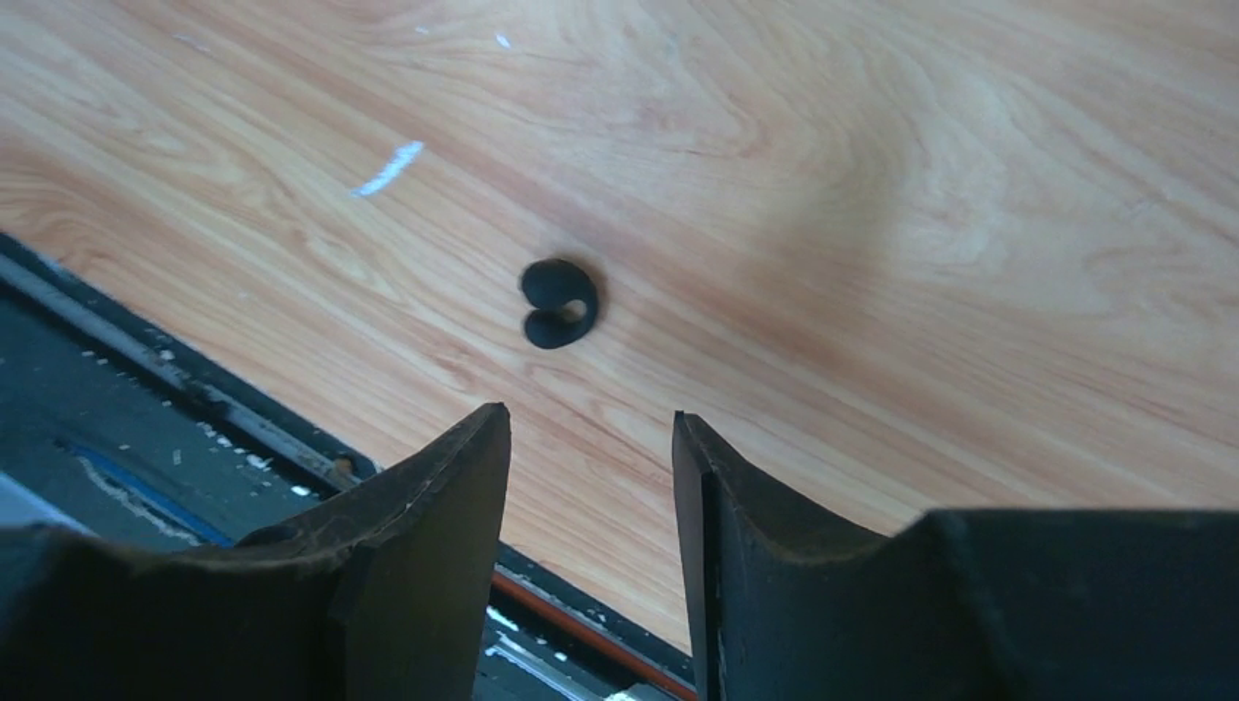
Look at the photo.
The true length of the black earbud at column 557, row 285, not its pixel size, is 2.5 centimetres.
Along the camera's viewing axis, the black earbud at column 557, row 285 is 17.5 centimetres out.
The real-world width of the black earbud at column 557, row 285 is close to 1.8 centimetres.
